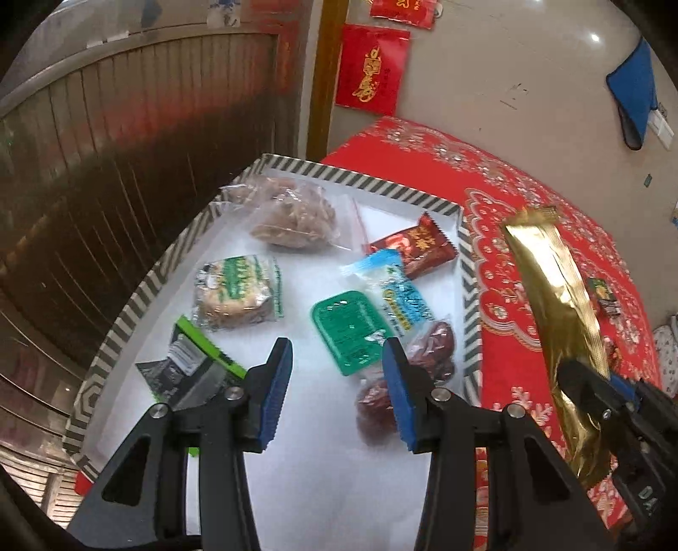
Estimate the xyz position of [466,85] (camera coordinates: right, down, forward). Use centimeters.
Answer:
(32.6, -48.6, 45.5)

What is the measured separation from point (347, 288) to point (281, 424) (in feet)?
0.37

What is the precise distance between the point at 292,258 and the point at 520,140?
0.69 m

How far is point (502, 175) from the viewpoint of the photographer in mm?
460

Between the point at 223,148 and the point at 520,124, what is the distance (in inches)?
27.91

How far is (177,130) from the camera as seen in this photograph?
293 millimetres

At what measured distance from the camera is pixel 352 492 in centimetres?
11.2

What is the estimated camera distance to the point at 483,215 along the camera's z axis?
31.8cm

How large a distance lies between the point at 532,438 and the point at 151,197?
0.46m

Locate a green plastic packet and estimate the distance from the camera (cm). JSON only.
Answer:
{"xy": [345, 331], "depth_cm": 16.1}

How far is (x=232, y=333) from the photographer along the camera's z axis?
0.17 m

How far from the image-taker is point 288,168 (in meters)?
0.26

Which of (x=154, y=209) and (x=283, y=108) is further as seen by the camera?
(x=283, y=108)

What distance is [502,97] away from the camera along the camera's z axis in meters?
0.43

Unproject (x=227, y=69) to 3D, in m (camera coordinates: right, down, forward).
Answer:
(-0.184, -0.357, 0.304)

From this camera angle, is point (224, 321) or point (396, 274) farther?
point (396, 274)

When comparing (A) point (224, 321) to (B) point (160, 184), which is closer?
(A) point (224, 321)

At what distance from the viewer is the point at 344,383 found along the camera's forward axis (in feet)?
0.51
